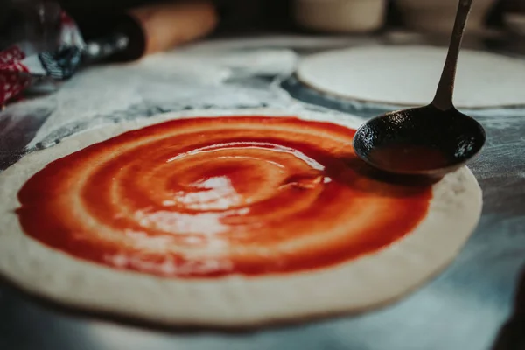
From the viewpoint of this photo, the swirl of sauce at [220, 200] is 49.1 centimetres away.
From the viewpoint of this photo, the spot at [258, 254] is 44.0 centimetres away.
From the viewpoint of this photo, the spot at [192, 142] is 58.4 centimetres away.
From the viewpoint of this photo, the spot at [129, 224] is 46.6 centimetres away.
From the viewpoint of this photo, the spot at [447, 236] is 45.6 centimetres away.
